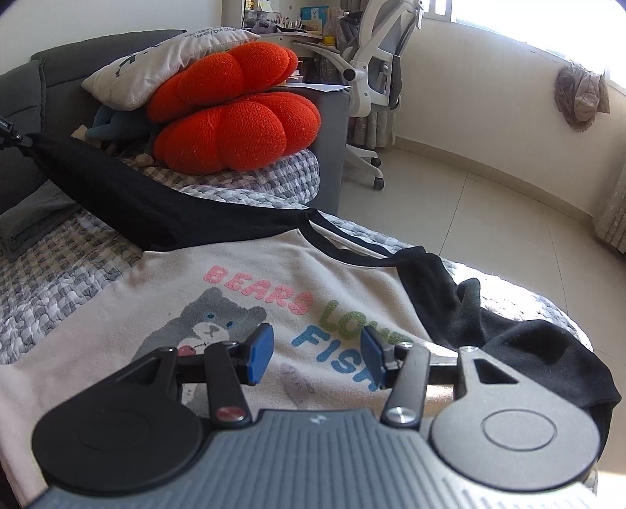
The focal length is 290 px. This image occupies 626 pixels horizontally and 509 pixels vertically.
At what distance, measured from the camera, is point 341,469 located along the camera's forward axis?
0.137ft

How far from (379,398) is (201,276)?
0.199 m

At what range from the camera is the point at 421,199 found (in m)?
1.385

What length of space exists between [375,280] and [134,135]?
0.714 m

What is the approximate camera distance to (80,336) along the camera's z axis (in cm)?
20.1

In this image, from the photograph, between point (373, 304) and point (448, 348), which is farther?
point (373, 304)

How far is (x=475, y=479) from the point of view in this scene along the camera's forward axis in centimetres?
3.4

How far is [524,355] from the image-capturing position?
0.193 m

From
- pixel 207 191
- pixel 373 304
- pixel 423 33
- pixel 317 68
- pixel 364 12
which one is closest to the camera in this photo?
pixel 373 304

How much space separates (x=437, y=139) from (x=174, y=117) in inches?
75.00

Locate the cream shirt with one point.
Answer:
[164, 290]

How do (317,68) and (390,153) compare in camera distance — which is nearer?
(317,68)

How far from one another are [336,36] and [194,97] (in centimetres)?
99.7

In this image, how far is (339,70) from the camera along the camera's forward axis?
100.5 cm

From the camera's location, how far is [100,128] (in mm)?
515

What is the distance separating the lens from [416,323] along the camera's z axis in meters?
0.239

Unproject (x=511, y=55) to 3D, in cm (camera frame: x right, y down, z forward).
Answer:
(129.7, -135.7, 122.9)

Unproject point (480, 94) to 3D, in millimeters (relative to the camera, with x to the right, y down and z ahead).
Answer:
(1129, -1129, 1520)
